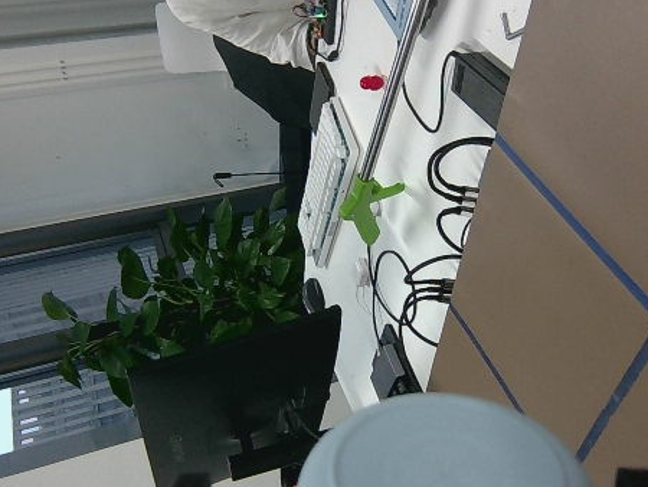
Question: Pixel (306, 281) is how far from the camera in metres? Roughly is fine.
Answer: 1.69

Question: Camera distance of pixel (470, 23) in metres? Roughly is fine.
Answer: 0.76

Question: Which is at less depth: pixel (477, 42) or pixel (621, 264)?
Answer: pixel (621, 264)

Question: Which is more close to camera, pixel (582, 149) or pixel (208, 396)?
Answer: pixel (582, 149)

